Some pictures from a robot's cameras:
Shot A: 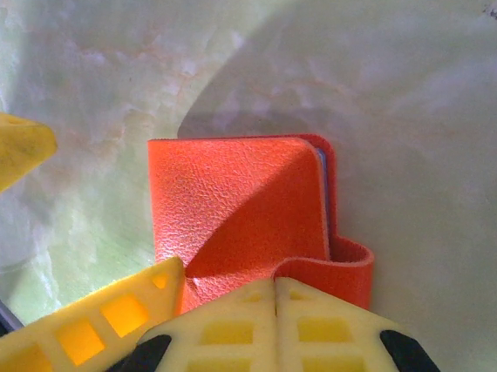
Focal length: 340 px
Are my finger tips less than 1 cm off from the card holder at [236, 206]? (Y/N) N.
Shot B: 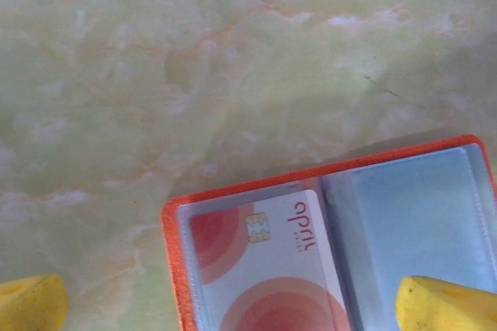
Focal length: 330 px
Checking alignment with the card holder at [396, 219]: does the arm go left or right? right
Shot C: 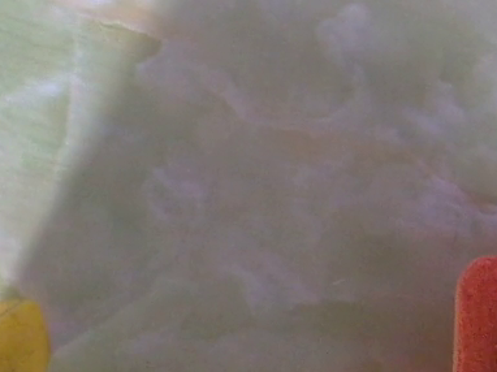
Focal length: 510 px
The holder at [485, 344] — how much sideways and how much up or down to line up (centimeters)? right by 4.2 / down by 2.3
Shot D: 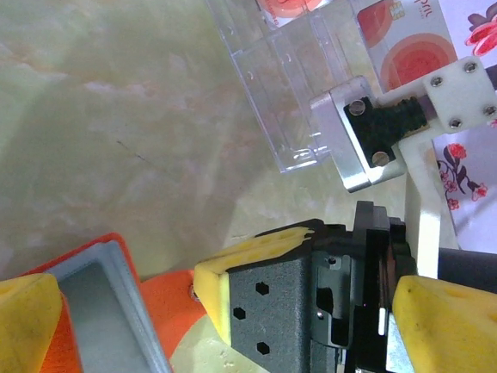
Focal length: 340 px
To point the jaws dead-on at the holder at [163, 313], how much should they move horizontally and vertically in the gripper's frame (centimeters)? left by 3.3 / down by 7.9
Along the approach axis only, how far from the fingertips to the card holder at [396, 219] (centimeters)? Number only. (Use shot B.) 4.4
